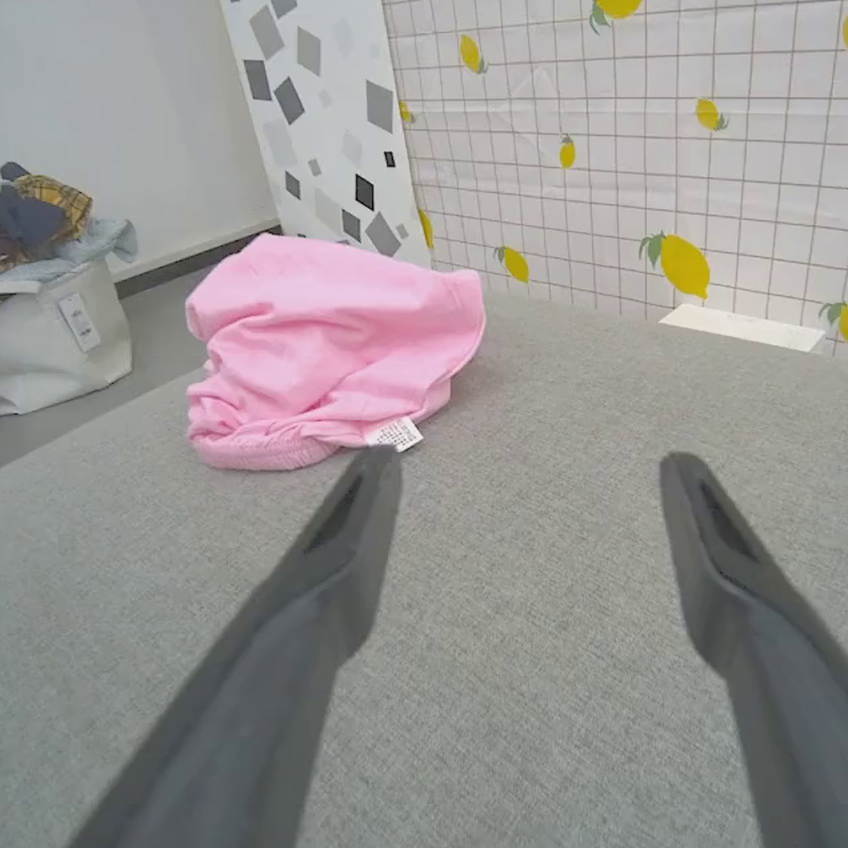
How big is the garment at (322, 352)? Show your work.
True size: about 14.8 cm
Opposite edges: (208, 352), (475, 352)
Apparent size = 475 - 208 = 267 px
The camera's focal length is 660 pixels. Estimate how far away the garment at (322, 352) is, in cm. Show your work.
Depth = focal length * true size / apparent size = 660 * 14.8 / 267 = 36.6 cm
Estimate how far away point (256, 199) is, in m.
1.98
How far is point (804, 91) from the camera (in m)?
0.77
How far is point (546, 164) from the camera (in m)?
1.05
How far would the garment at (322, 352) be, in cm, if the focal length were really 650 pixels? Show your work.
Depth = focal length * true size / apparent size = 650 * 14.8 / 267 = 36.0 cm
